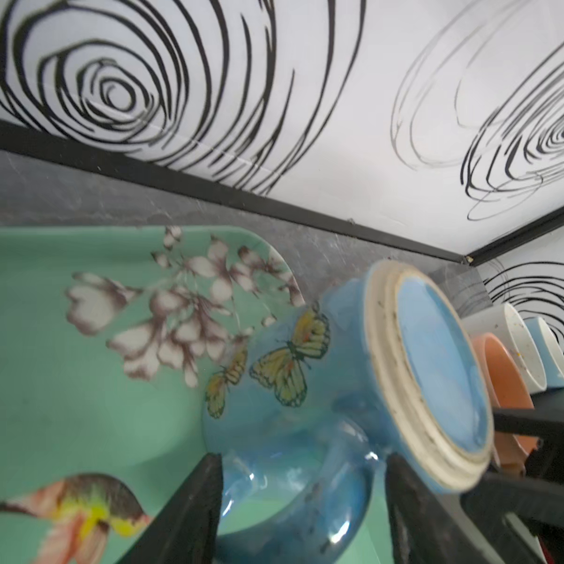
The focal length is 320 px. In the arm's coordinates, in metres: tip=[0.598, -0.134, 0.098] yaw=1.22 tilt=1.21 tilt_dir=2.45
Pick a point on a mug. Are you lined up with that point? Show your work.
Mug: at (296, 372)
Going straight down, the gripper lands at: (180, 489)
Gap right in the picture: about 0.003 m
Gap up in the picture: about 0.030 m
Picture right, in the arm's axes = (cos(yaw), sin(yaw)) = (cos(1.22), sin(1.22)) = (0.344, 0.939)
Picture up, in the arm's axes = (-sin(yaw), cos(yaw)) = (-0.939, 0.344)
Move = gap right * picture right + gap up * picture up = 0.003 * (0.344, 0.939) + 0.030 * (-0.939, 0.344) = (-0.027, 0.013) m
Target = tip + move = (0.598, -0.134) + (-0.027, 0.013) = (0.571, -0.121) m
Length of the move = sqrt((-0.027)^2 + 0.013^2) = 0.030 m
Lined up (within 0.02 m)? 0.030 >= 0.02, so no
